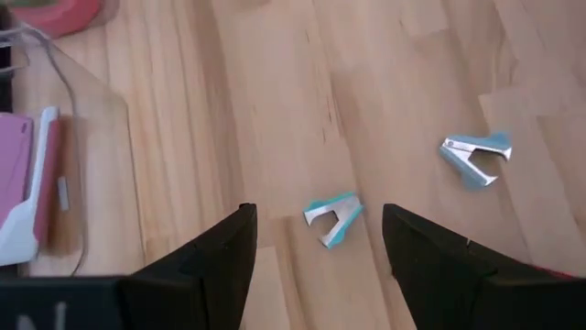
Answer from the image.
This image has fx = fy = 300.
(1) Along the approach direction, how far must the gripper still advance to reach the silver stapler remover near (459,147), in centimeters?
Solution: 17.2
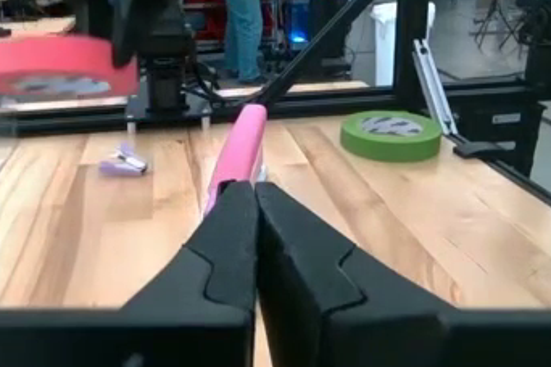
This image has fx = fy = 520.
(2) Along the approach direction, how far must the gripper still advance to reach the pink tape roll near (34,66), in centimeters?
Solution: 25.3
